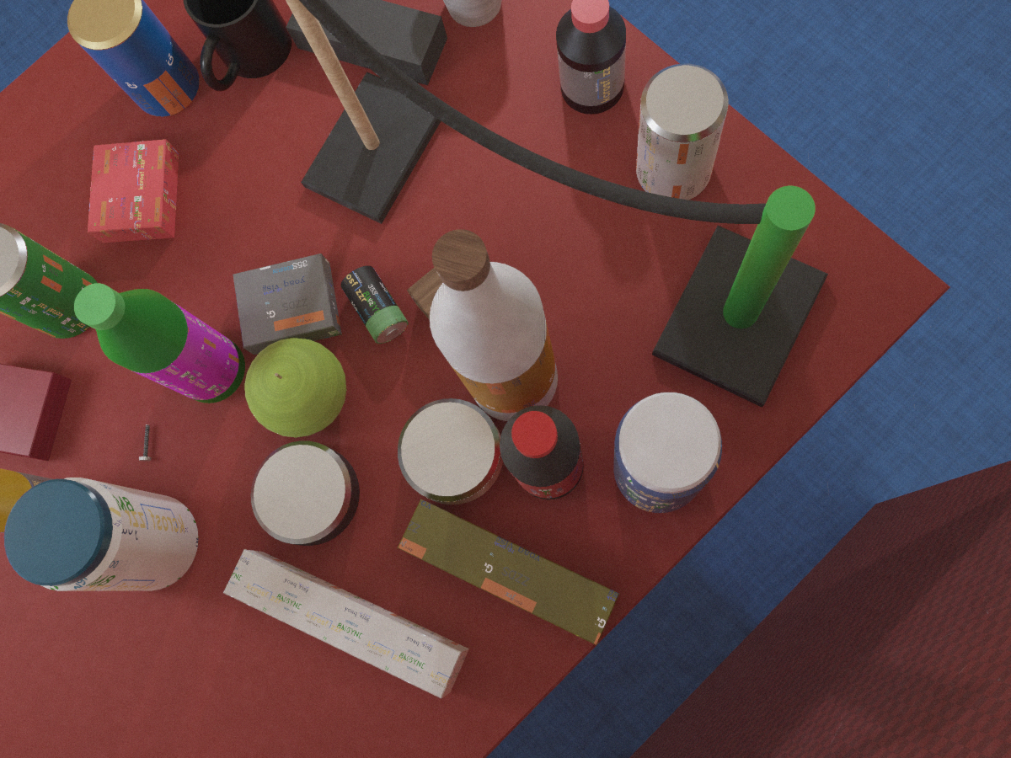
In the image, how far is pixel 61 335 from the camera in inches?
32.84

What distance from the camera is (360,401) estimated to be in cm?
80.5

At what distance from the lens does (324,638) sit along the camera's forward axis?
72.1 cm

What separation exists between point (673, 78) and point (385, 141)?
27.3cm

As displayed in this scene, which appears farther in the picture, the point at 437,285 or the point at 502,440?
the point at 437,285

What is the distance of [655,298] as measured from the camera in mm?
797

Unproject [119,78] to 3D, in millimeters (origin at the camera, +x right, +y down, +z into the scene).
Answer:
(-342, -266, 821)

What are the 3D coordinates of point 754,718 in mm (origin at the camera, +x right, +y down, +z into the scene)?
(257, 351, 956)

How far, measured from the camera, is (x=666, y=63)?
84.5 cm

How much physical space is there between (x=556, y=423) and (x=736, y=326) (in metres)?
0.210

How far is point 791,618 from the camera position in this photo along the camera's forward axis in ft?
4.058

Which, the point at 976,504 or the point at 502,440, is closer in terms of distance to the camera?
the point at 502,440

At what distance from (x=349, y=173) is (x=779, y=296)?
0.393 m

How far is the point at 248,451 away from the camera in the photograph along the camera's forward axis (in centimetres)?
80.6

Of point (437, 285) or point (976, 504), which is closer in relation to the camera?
point (437, 285)

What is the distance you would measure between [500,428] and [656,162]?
0.834 ft

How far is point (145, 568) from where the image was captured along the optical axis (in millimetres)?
711
